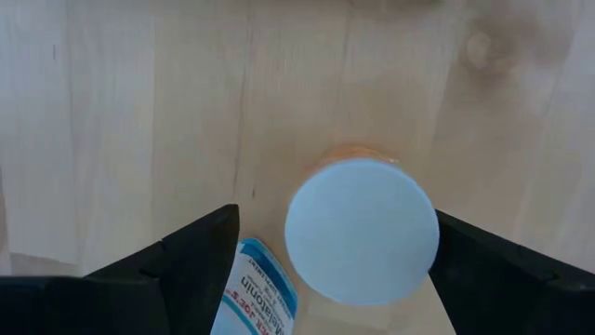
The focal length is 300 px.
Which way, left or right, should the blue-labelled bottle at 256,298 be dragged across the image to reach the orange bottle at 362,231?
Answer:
Right.
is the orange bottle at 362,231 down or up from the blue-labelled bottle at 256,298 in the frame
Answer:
Up.
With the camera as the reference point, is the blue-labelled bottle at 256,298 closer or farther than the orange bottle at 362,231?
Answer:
Farther.
